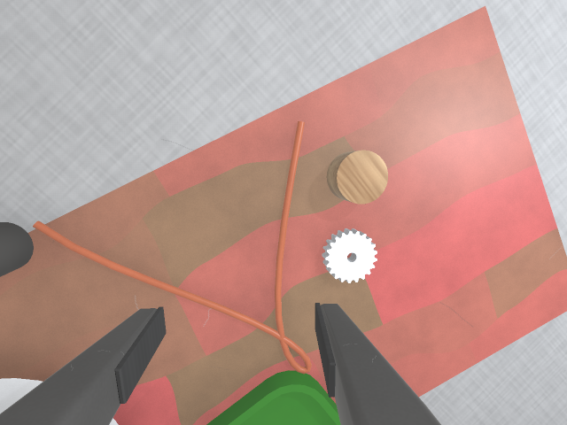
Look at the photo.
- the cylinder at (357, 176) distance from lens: 8.5 inches
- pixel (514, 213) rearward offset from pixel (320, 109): 1.4 inches
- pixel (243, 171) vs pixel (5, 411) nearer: pixel (5, 411)
